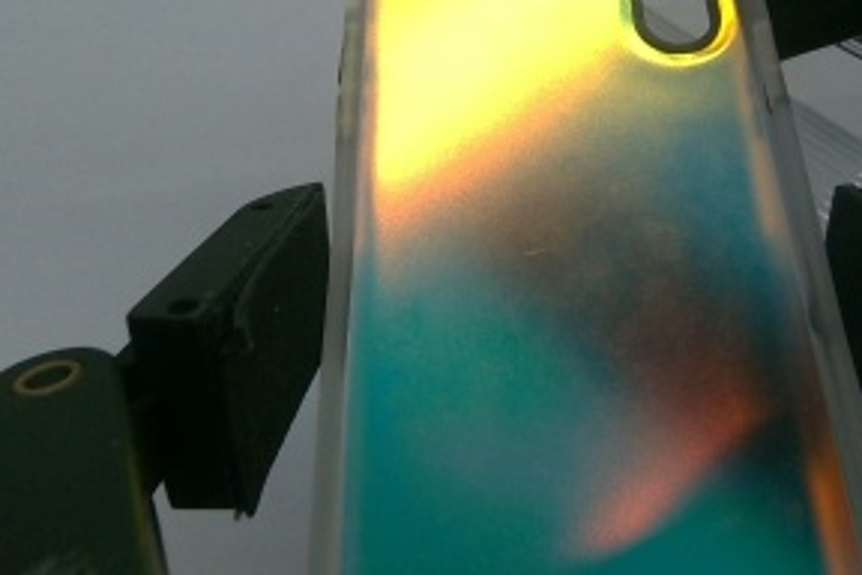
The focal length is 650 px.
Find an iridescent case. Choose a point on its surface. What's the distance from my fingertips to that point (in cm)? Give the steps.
Where the fingertips would meet: at (567, 253), depth ~ 11.2 cm
Iridescent case: at (594, 417), depth ~ 7.7 cm
Ahead = object depth - fingertip depth = 7.7 - 11.2 = -3.5 cm
Right of the fingertips ~ 0.0 cm
Down from the fingertips ~ 1.8 cm
Straight-line distance = sqrt(ahead**2 + right**2 + down**2) = sqrt((-3.5)**2 + 0.0**2 + 1.8**2) = 3.9 cm
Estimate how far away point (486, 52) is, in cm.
9.8
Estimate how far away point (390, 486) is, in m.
0.075
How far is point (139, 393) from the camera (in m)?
0.066
